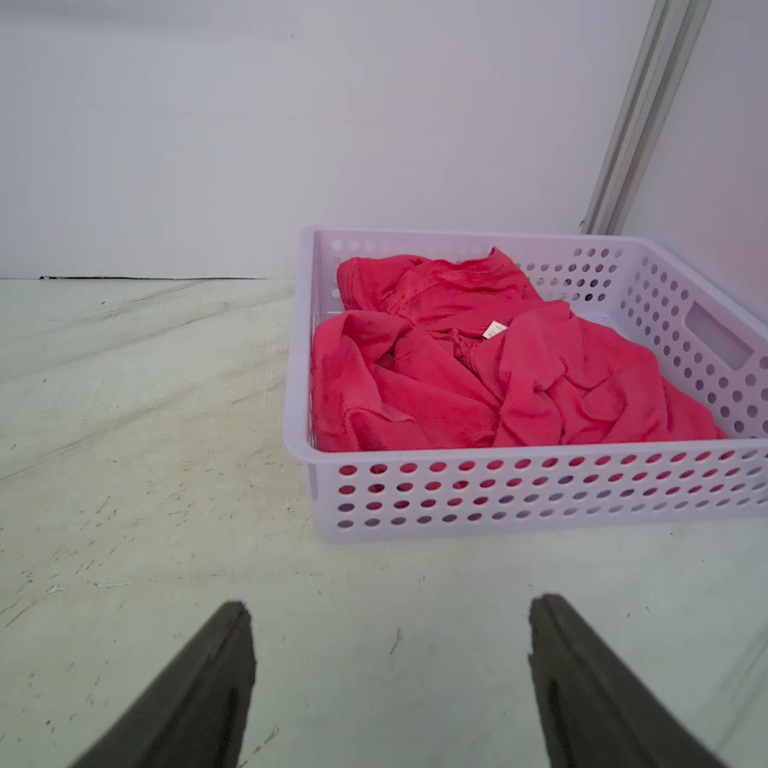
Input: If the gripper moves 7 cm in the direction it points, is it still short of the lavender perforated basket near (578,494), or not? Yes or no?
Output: yes
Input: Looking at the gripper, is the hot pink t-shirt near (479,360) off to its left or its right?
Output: right
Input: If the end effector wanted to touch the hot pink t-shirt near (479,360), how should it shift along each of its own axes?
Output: 6.7 cm right; 4.9 cm down; 23.6 cm forward
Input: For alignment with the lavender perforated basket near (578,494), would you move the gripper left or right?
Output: right
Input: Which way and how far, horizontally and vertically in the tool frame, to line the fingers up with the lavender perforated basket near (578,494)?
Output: 10.5 cm right; 7.6 cm down
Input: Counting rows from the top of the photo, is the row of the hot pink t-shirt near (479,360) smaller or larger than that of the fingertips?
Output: smaller
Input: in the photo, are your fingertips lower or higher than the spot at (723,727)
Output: higher
